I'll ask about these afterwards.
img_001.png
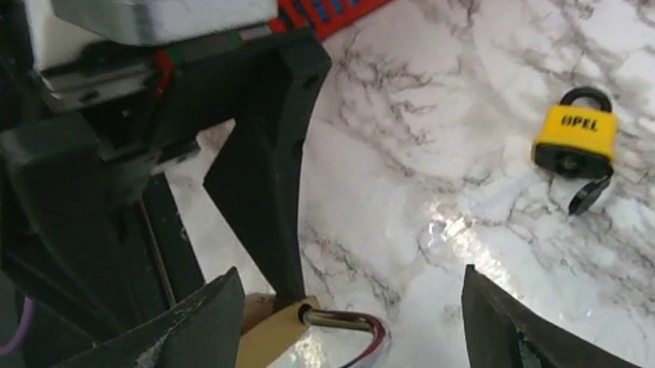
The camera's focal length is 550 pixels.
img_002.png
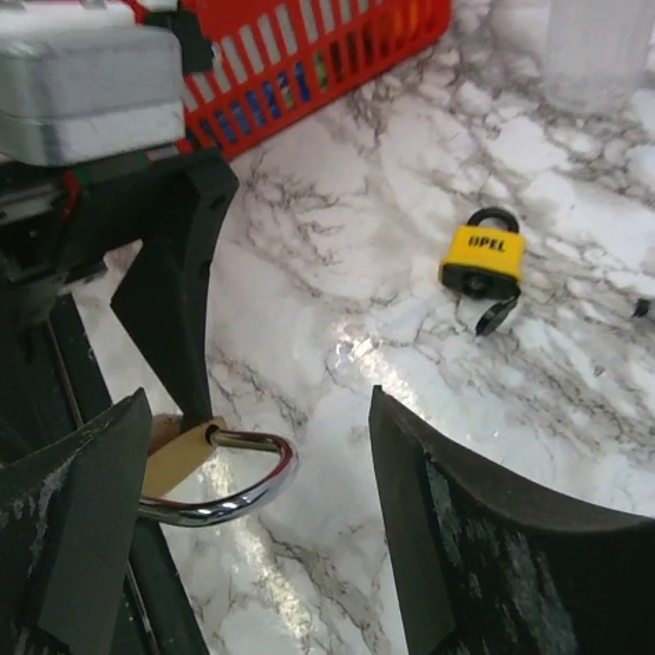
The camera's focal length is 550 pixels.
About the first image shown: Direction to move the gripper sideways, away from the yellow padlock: left.
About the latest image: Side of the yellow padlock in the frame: right.
